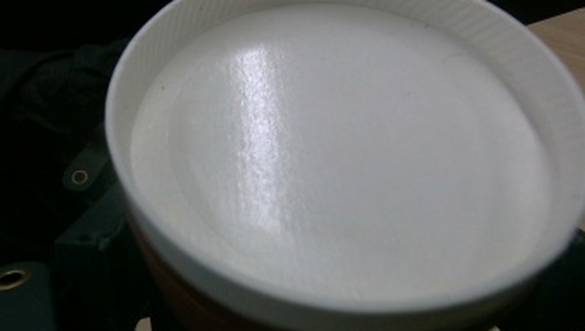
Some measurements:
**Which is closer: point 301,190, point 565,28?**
point 301,190

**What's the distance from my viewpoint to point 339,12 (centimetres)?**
9.6 centimetres

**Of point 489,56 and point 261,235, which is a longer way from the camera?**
point 489,56

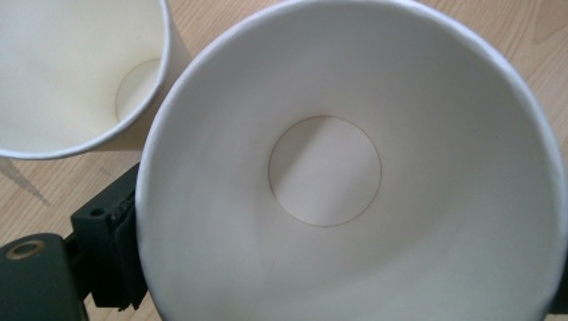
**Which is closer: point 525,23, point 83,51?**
point 83,51

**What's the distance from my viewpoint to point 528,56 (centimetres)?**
17.6 centimetres

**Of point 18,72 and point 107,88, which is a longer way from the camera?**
point 107,88

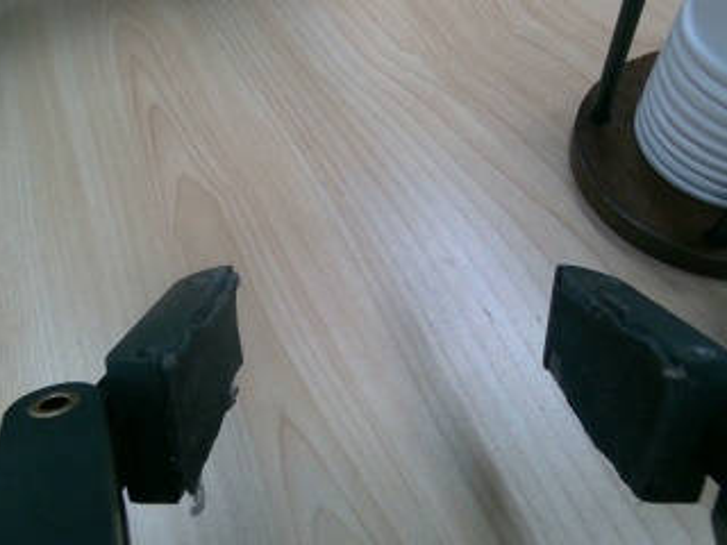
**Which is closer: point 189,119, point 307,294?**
point 307,294

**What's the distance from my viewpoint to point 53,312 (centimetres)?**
20.4 centimetres

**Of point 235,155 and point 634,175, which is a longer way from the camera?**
point 235,155

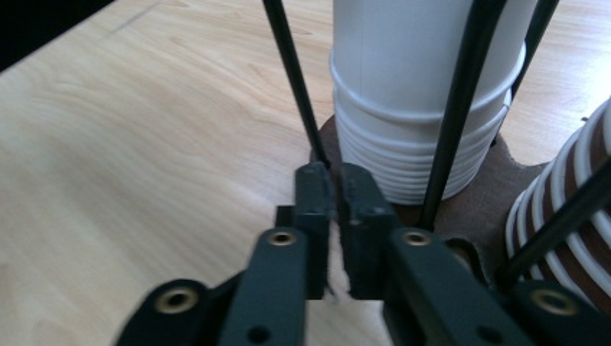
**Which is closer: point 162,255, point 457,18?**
point 457,18

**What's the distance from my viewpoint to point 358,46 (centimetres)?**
10.6 centimetres

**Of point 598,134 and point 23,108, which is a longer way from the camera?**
point 23,108

